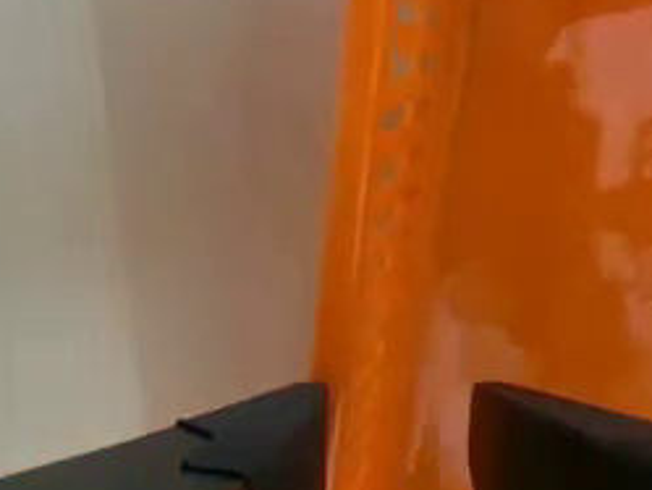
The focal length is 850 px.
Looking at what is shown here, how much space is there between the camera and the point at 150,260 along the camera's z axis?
0.160 meters

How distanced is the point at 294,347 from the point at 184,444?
10.3 cm

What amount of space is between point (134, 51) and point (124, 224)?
0.102 ft

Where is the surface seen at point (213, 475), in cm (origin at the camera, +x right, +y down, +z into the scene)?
(-0.8, 1.6, 6.0)

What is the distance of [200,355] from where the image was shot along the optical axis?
0.167 meters

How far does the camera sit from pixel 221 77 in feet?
0.502

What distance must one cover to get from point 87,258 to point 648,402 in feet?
0.365

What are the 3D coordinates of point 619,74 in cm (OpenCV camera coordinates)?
(5.1, -2.9, 14.8)

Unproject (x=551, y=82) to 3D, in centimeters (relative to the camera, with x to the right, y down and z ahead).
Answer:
(3.9, -2.8, 14.8)

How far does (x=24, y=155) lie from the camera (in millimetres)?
149

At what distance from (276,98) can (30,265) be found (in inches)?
2.15

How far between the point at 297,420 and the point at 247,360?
0.305 ft

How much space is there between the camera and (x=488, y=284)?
15.6 cm

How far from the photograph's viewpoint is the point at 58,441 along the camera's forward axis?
0.544ft

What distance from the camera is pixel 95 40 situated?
0.146m

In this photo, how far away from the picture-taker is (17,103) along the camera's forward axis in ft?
0.481

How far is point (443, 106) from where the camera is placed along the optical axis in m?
0.148

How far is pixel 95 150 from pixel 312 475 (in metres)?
0.089
